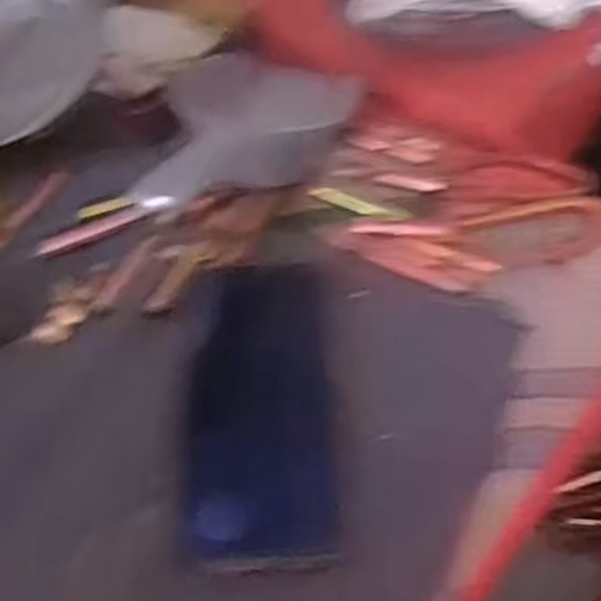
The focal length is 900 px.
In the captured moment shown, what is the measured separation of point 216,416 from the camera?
43.5cm

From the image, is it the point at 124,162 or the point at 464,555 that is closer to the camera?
the point at 464,555

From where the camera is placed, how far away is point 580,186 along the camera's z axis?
563 mm

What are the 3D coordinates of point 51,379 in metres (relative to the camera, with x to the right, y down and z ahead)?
(-0.128, 0.041, 0.460)

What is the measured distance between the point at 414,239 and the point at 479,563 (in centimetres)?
19.0

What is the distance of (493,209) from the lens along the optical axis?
0.548 meters

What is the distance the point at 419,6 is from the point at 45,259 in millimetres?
274

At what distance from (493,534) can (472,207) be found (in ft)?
0.668

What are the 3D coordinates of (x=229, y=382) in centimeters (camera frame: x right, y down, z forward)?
(-3.5, 4.0, 44.7)

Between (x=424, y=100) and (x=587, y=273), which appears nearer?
(x=587, y=273)

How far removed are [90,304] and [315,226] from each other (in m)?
0.137

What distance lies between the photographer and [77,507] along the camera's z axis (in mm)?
414

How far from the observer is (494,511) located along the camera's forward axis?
1.421 ft

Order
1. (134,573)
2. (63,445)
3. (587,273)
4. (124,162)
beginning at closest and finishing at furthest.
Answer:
(134,573), (63,445), (587,273), (124,162)

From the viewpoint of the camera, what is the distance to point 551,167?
0.570 meters

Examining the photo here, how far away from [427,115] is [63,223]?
0.253 metres

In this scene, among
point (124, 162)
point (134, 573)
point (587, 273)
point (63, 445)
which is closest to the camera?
point (134, 573)

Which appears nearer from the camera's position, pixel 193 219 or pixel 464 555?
pixel 464 555

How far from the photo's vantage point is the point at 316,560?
0.395m

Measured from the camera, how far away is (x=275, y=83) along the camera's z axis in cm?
58.3

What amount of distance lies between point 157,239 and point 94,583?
19.7 cm

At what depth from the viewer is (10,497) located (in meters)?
0.425

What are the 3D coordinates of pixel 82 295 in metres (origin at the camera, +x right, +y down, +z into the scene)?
(-0.118, -0.003, 0.482)
